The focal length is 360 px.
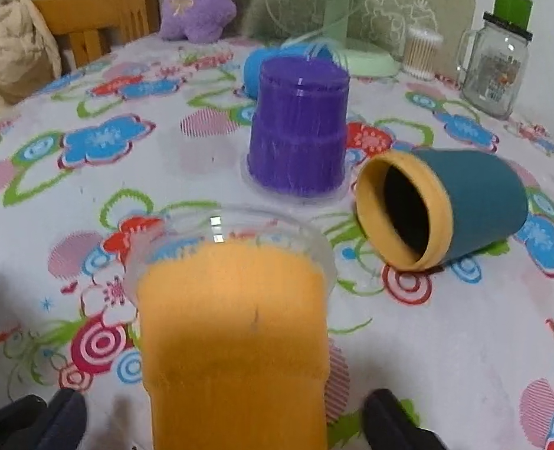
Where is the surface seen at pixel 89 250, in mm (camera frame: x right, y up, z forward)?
(-108, -12, 191)

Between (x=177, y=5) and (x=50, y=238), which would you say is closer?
(x=50, y=238)

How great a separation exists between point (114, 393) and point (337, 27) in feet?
1.71

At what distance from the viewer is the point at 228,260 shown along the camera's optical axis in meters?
0.10

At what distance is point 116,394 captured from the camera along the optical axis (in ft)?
0.43

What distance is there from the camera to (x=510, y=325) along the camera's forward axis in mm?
176

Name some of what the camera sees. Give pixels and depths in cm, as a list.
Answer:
- purple cup [298,124]: 20.3 cm
- teal cup [445,208]: 16.2 cm

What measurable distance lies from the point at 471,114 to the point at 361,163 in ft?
0.86

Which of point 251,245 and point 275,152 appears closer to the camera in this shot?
point 251,245

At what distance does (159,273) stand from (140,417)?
0.227 ft

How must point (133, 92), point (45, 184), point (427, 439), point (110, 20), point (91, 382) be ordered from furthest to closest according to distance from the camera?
point (110, 20) → point (133, 92) → point (45, 184) → point (91, 382) → point (427, 439)

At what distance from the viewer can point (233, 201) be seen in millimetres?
230

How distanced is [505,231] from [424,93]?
1.022ft

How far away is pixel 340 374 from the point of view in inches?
5.84

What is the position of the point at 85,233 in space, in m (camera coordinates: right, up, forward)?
(-0.116, -0.002, 0.202)

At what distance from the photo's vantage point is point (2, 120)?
1.125 feet

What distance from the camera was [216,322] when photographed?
9.2 centimetres

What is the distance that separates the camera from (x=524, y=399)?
0.465 ft
